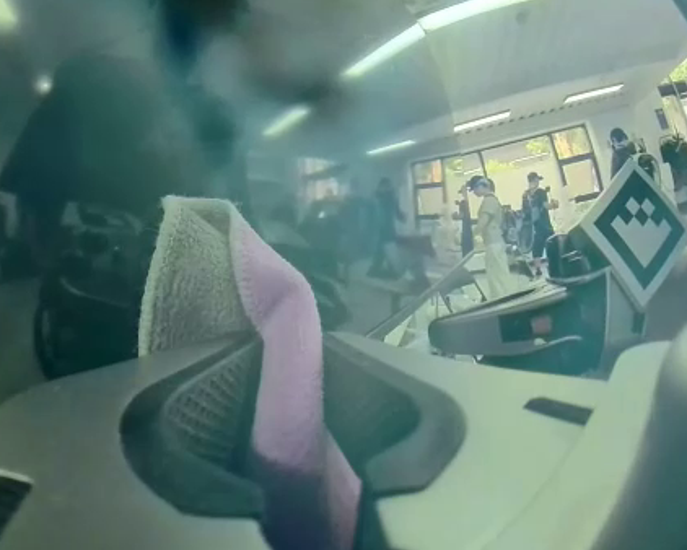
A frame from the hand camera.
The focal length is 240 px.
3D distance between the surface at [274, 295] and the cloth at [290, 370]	3.4 centimetres.
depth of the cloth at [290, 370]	10.8 centimetres.
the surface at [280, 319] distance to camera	10.9 centimetres.
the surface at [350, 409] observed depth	10.1 centimetres.
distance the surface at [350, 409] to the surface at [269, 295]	5.9 centimetres.
